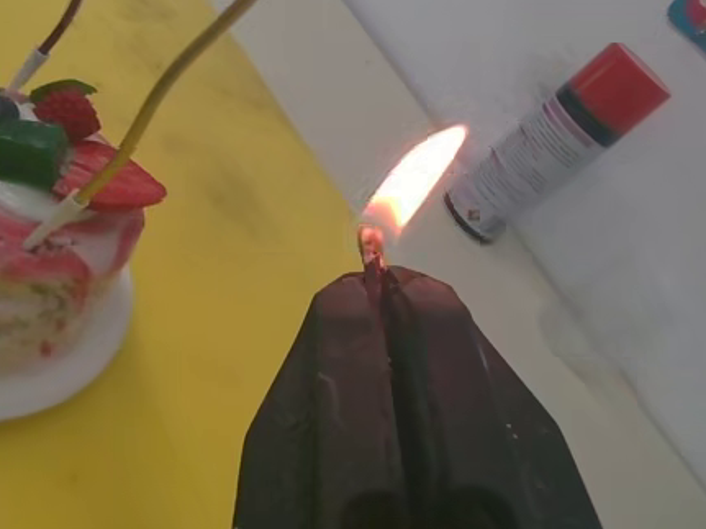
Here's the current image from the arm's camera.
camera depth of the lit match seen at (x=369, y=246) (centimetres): 11.4
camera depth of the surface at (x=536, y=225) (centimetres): 62.8
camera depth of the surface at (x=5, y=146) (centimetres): 17.2
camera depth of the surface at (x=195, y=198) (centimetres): 34.3
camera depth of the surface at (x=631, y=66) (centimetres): 47.7
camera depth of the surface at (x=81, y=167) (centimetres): 19.0
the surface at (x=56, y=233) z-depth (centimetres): 18.3
